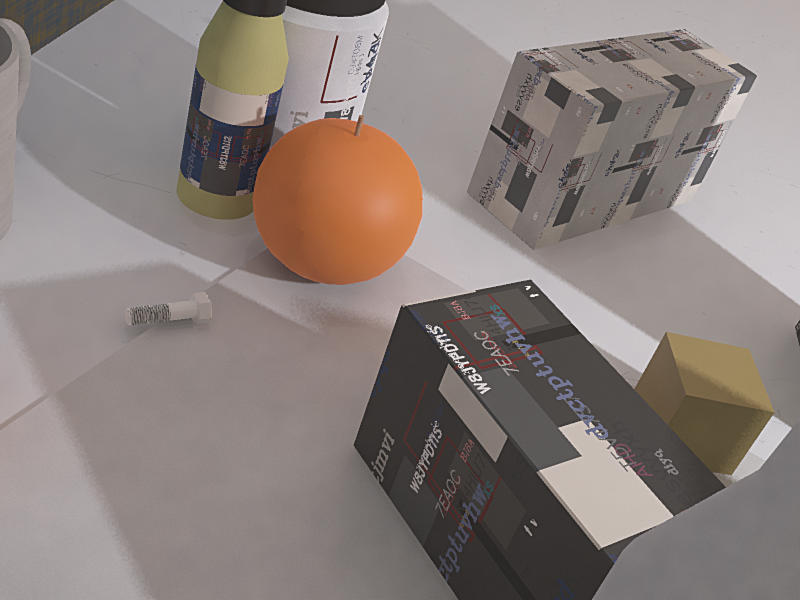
Checking: how far is the point at (525,302) from the box @ (518,447)?
0.081 m.
What's the 3D distance the point at (415,244) to the block @ (707,397)?
0.183 m.
Could you estimate how far the bolt @ (172,311) is from the camera?
0.459 m.
Compare the depth of the point at (525,302) and the box @ (518,447); which is closer to the camera?
The box @ (518,447).
For my depth test, please say which of the block @ (707,397) and the point at (681,468) is the farther object.
The block @ (707,397).
Distance of the point at (198,111) from the lens?
0.507 m.
